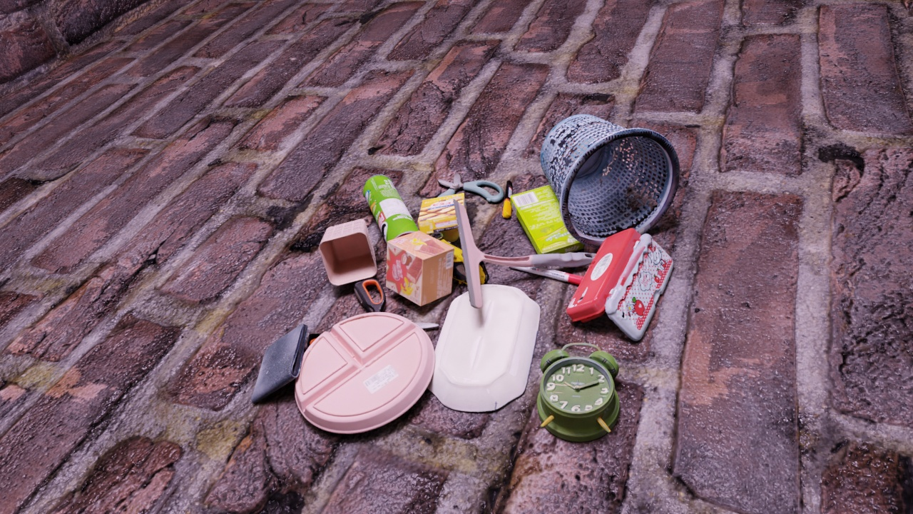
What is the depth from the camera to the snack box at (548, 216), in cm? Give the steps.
Edges: (528, 190), (563, 252)
Physical size parallel to the image plane ≈ 13.4 cm
Size in pixels = √((563 − 528)² + (252 − 190)²) = 71 px
Focal length ≈ 650 px
Depth = focal length × physical size ÷ size in pixels = 650 × 13.4 ÷ 71 = 122.7 cm
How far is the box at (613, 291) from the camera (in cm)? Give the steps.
Edges: (630, 228), (586, 321)
Physical size parallel to the image plane ≈ 17.0 cm
Size in pixels = √((630 − 586)² + (321 − 228)²) = 103 px
Depth = focal length × physical size ÷ size in pixels = 650 × 17.0 ÷ 103 = 107.3 cm
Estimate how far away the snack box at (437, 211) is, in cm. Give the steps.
Edges: (421, 203), (463, 203)
Physical size parallel to the image plane ≈ 8.2 cm
Size in pixels = 463 − 421 = 42 px
Depth = focal length × physical size ÷ size in pixels = 650 × 8.2 ÷ 42 = 126.9 cm
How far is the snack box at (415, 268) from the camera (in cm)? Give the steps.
Edges: (418, 230), (418, 305)
Physical size parallel to the image plane ≈ 13.3 cm
Size in pixels = 305 − 230 = 75 px
Depth = focal length × physical size ÷ size in pixels = 650 × 13.3 ÷ 75 = 115.3 cm
